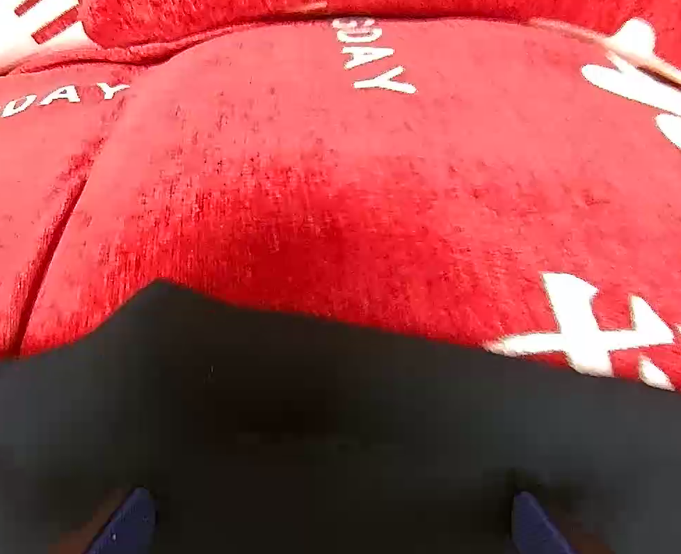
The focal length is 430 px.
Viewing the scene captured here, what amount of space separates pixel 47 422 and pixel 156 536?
0.182ft

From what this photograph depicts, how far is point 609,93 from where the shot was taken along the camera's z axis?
24.7 centimetres

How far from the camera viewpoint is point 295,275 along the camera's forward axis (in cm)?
15.7

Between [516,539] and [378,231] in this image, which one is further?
[378,231]

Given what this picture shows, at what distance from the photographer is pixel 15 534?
94 millimetres

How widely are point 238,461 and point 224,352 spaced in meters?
0.030

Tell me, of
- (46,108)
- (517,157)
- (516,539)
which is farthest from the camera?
(46,108)

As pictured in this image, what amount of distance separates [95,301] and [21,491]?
3.41 inches

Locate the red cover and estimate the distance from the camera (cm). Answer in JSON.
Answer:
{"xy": [326, 201], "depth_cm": 17.7}

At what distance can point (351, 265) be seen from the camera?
158mm

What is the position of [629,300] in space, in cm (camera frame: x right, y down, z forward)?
(12.1, 0.4, 15.2)

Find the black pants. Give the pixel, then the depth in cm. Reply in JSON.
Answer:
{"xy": [326, 445], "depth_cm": 10.7}

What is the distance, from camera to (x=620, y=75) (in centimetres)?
26.2

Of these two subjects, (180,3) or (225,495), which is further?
(180,3)

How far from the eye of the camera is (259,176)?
18.9 centimetres

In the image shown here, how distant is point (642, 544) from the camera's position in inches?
3.55

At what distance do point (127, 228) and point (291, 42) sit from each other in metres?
0.177

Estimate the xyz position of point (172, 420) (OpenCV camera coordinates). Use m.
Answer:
(-0.048, 0.039, 0.110)

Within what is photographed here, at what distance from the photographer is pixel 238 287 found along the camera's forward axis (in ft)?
0.511
